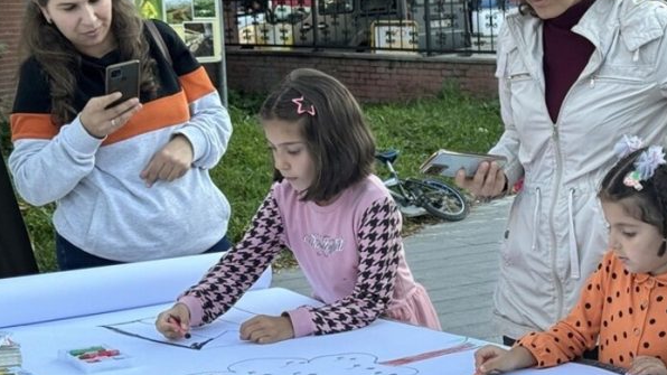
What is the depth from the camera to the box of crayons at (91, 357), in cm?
283.2
